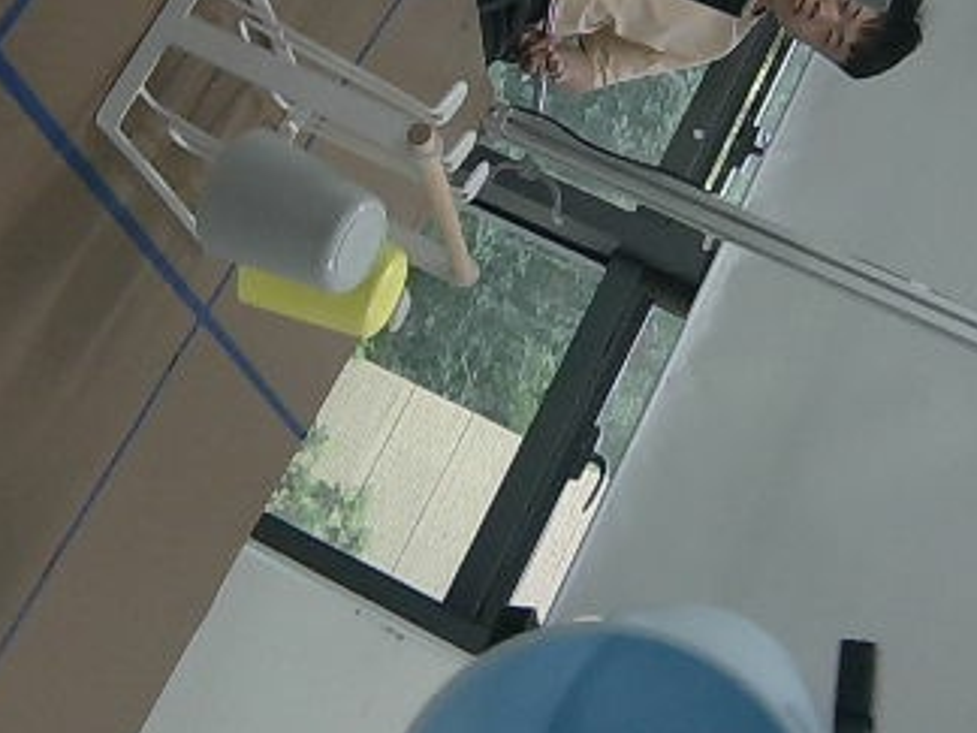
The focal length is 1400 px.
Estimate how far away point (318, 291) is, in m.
0.816
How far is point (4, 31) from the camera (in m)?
0.650
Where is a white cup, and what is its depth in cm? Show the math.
Pixel: (284, 215)
Edge pixels: (207, 184), (384, 236)
Size in pixels = sqrt((384 - 207)**2 + (236 - 184)**2) = 184 px
Physical size ~ 9.8 cm
Distance = focal length * physical size / size in pixels = 1400 * 9.8 / 184 = 74.6 cm
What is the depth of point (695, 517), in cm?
266.6
